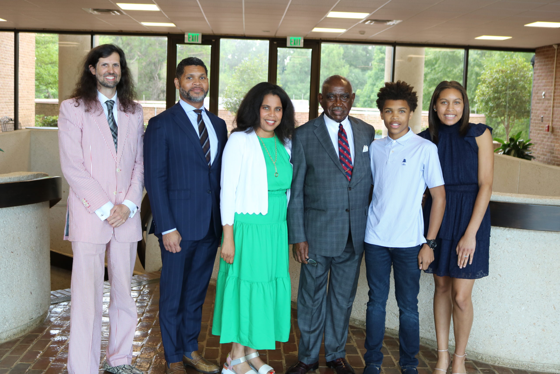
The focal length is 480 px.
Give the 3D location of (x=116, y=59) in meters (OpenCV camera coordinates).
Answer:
(-0.95, -0.75, 2.81)

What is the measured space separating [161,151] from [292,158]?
2.56 ft

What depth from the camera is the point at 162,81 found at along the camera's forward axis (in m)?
12.6

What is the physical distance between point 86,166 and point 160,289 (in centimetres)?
85

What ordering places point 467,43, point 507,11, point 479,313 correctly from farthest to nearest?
point 467,43 > point 507,11 > point 479,313

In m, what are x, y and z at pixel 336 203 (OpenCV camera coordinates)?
(0.34, 0.10, 2.91)

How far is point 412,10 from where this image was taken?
8.64 metres

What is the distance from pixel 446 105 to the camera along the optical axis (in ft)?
9.43

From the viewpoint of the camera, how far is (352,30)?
36.5 ft

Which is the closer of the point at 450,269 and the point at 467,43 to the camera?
the point at 450,269

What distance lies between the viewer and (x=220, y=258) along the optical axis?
2881 millimetres

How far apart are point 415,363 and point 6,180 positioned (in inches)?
120

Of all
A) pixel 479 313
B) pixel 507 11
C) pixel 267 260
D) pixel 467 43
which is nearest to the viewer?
pixel 267 260

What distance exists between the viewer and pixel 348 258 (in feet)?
10.00

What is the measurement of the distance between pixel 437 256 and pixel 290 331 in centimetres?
144

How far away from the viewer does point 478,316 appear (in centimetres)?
334

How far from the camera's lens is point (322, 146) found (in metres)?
2.91

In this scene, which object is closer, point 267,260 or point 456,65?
point 267,260

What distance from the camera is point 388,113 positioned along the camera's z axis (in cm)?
290

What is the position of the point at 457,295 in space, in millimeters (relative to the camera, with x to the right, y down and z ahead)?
(1078, 656, 2924)

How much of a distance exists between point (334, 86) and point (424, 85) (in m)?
10.6

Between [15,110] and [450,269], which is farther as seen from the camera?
[15,110]

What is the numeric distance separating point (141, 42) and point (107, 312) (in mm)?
9983
